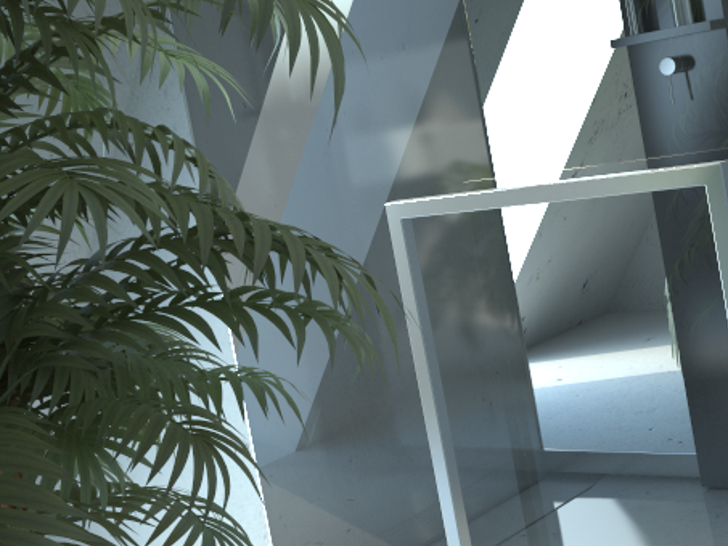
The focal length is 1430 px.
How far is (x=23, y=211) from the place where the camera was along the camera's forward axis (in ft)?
4.36

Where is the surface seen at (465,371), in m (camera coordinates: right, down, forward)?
(0.18, 0.18, 2.57)

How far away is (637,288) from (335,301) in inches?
45.7

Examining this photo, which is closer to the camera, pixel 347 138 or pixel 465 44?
pixel 465 44

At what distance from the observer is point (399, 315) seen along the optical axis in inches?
104

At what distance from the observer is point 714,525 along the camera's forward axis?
2.30 m

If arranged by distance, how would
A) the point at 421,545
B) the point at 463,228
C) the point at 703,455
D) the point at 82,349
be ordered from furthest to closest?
the point at 421,545 > the point at 463,228 > the point at 703,455 > the point at 82,349

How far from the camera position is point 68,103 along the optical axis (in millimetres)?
1804

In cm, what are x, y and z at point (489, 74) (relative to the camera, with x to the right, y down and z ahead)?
(21, -34, 240)

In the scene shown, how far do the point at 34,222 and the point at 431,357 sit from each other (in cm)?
145

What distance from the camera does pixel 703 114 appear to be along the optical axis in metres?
2.16

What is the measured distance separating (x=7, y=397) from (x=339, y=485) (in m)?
1.50

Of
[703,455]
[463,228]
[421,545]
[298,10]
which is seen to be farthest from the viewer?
[421,545]

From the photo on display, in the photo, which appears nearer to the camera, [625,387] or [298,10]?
[298,10]

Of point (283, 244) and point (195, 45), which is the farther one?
point (195, 45)

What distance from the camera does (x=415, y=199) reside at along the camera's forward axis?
2.39 meters

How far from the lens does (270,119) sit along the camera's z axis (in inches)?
108

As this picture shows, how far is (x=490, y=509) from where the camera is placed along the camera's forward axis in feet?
8.51

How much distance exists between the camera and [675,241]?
7.33ft

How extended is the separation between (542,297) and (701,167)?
466 mm

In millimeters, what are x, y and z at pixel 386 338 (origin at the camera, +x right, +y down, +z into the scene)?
(42, 121, 2671)

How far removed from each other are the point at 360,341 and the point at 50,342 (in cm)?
30

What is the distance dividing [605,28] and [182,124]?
3.32 ft
